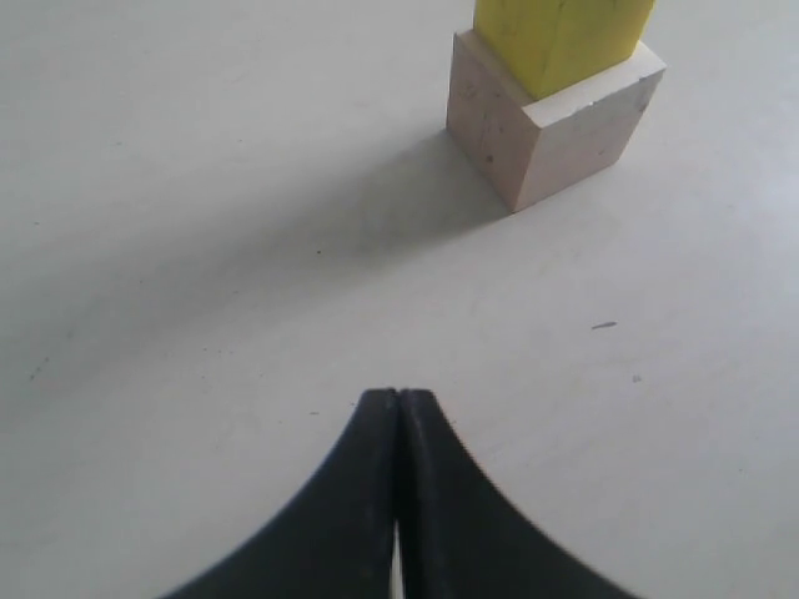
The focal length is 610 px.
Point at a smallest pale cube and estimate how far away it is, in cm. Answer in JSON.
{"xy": [533, 149], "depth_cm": 31.5}
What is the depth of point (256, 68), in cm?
42.5
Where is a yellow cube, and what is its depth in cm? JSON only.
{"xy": [553, 44], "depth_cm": 27.9}
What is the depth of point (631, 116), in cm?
34.3
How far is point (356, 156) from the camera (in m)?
0.39
